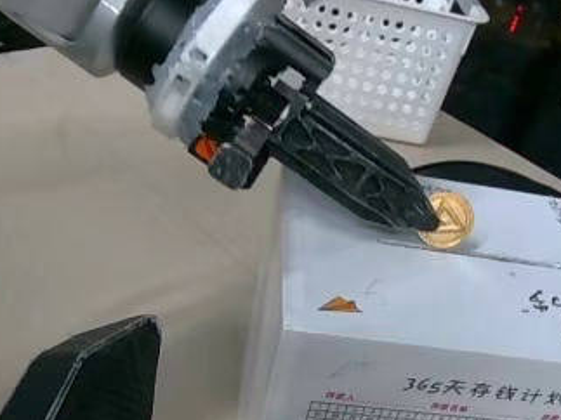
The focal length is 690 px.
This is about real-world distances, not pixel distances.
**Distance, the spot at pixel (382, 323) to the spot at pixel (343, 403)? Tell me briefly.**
Estimated: 0.035 m.

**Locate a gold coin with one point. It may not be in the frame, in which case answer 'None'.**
(447, 219)

